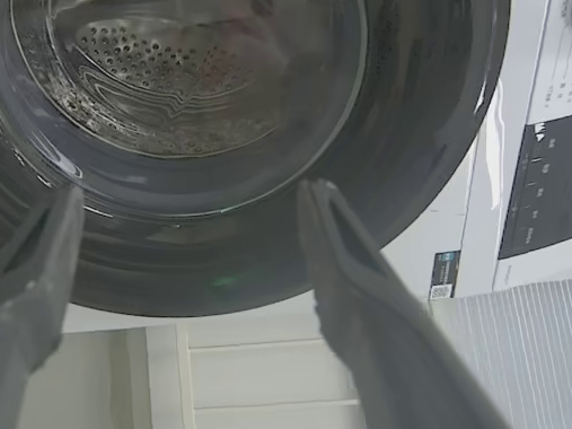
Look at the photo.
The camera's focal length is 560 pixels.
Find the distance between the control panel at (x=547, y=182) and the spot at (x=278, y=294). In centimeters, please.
27 cm
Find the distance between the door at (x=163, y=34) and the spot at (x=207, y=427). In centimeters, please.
194 cm
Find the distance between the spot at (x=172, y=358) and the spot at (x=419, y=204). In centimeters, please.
185 cm
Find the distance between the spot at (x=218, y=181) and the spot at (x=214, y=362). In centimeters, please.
173 cm
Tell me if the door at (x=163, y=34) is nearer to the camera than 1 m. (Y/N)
Y
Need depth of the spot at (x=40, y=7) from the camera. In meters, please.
Approximately 0.43 m.
